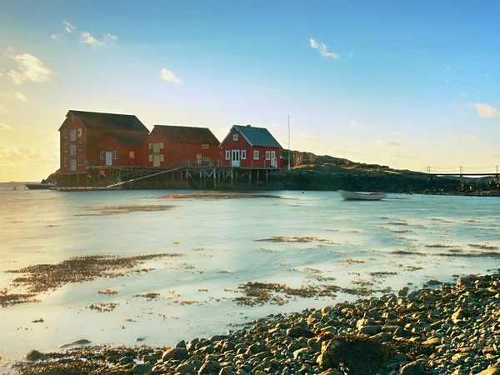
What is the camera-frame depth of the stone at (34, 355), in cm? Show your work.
Edge pixels: (25, 359), (43, 353)
Physical span across the view ≈ 26.5 cm
Span in pixels = √((43 - 25)² + (359 - 353)²) = 19 px
Focal length ≈ 490 px
Depth = focal length × physical span / span in pixels = 490 × 26.5 / 19 = 683.4 cm
